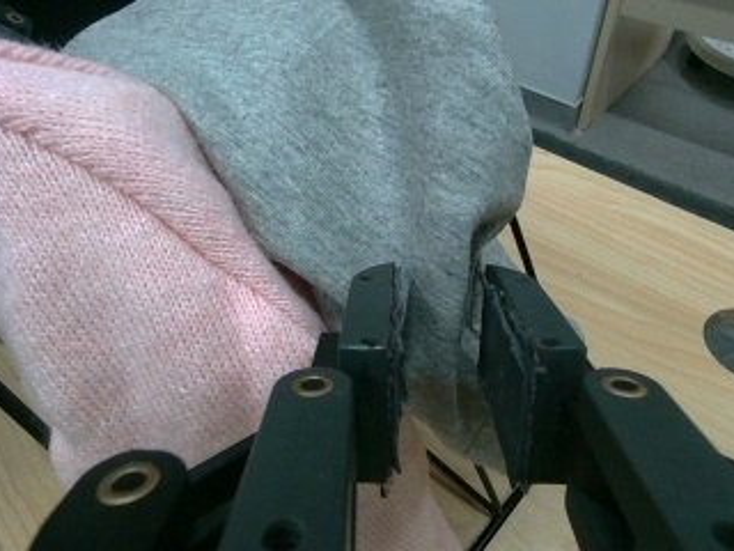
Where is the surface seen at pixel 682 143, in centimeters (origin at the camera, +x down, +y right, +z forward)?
(-35.7, 85.4, 129.0)

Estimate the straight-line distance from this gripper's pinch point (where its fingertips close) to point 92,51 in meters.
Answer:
0.133

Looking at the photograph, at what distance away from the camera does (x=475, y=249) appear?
0.101 meters

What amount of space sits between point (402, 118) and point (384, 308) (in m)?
0.048

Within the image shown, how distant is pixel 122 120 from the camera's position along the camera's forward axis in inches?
3.89

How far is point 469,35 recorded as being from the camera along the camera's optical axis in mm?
101

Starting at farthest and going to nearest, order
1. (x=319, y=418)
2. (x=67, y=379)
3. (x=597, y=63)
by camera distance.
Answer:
(x=597, y=63) > (x=67, y=379) > (x=319, y=418)

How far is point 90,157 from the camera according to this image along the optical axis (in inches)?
3.71

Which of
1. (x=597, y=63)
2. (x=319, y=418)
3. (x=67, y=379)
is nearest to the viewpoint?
(x=319, y=418)

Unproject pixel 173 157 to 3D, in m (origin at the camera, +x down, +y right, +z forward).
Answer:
(-0.024, -0.039, 0.103)

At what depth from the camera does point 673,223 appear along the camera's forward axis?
1.072 ft

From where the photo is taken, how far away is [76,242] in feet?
0.306

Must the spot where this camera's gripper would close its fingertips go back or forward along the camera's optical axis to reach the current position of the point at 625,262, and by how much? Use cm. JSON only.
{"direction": "forward", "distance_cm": 19.8}

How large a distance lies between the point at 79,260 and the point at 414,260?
2.46 inches

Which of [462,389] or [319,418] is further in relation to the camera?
[462,389]

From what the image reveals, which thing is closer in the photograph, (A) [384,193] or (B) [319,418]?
(B) [319,418]

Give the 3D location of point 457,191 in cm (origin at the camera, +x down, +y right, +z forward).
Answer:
(-1.6, 1.8, 9.7)

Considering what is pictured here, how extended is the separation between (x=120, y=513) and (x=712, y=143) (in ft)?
5.264

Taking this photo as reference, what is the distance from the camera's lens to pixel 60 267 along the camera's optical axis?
9.3 cm

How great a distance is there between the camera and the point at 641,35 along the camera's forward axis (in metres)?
1.335

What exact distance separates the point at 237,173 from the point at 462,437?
0.077 meters

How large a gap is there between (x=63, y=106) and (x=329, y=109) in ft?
0.172

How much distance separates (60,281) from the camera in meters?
0.093

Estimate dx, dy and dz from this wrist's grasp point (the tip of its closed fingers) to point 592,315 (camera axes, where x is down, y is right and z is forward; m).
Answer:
(0.017, 0.117, 0.174)

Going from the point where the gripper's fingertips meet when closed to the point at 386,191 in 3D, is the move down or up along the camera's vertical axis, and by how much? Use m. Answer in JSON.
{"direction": "up", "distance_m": 0.025}

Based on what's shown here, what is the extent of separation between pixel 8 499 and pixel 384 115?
26.6 cm
